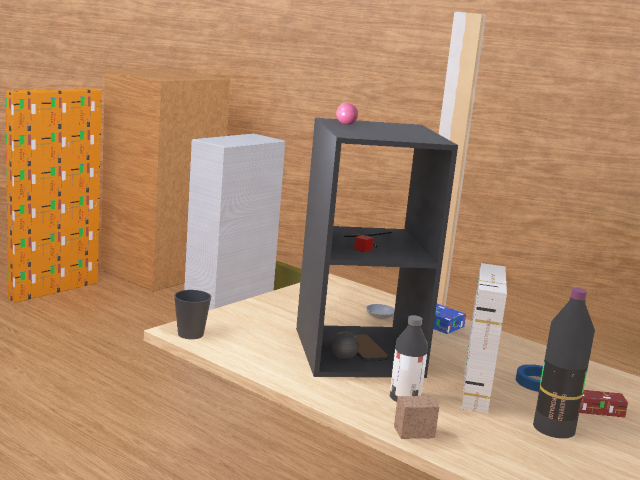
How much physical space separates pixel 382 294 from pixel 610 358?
1981mm

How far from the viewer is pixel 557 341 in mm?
1731

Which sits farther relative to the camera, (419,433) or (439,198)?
(439,198)

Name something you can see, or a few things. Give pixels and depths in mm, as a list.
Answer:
- cup (191, 313): 2065 mm

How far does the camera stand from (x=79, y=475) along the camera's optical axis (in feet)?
8.903

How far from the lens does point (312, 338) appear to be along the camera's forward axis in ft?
6.510

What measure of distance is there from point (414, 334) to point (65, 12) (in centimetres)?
390.7

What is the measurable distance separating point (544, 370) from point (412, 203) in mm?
561

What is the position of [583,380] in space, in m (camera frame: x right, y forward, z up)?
(0.540, 1.750, -0.288)

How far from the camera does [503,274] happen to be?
6.239ft

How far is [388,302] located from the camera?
2.483 meters

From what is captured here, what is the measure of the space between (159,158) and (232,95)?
0.943m

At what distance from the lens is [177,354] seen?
6.751ft

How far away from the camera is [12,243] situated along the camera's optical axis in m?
3.995

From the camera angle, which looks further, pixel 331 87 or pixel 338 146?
pixel 331 87

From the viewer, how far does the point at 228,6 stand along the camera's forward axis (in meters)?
4.854

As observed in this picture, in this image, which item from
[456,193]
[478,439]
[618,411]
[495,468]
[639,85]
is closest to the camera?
[495,468]

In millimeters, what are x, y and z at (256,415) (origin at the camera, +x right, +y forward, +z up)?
(-238, 3204, -659)
